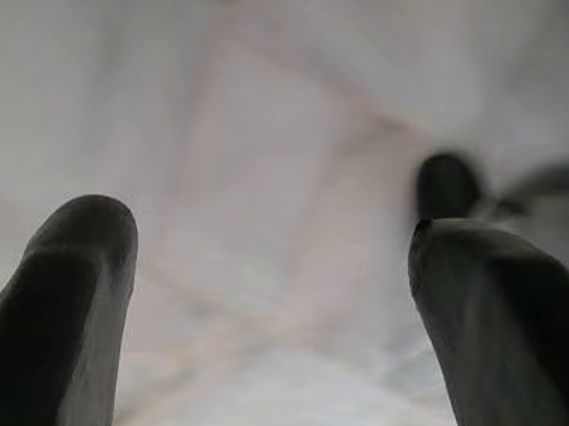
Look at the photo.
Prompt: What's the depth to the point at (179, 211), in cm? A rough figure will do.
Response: About 67 centimeters from the camera.

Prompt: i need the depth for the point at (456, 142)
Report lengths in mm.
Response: The point at (456, 142) sits about 624 millimeters away.

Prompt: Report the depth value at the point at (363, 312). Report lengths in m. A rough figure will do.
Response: Its depth is about 0.66 meters.

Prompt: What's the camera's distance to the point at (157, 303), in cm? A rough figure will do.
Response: Its depth is about 69 centimeters.

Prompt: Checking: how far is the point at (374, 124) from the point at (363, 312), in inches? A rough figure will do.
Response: approx 8 inches

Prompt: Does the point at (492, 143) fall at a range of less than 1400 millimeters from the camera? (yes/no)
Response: Yes

